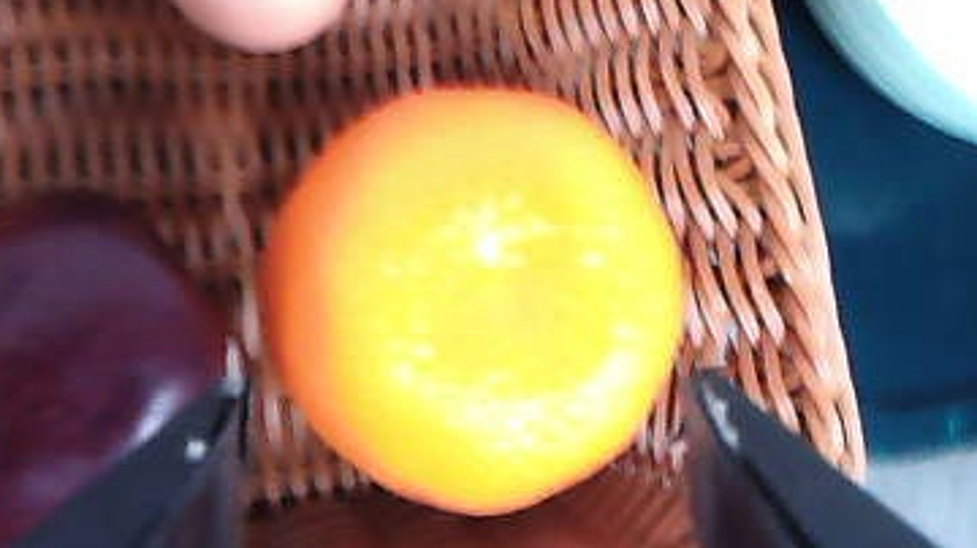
In a mirror-image copy of the picture, is the dark red-purple fruit @ (44, 340) farther right than the round orange fruit @ (473, 280)? Answer: yes
Reading the objects left to right like words in a sentence, does the dark red-purple fruit @ (44, 340) come after or before the round orange fruit @ (473, 280)? Answer: before
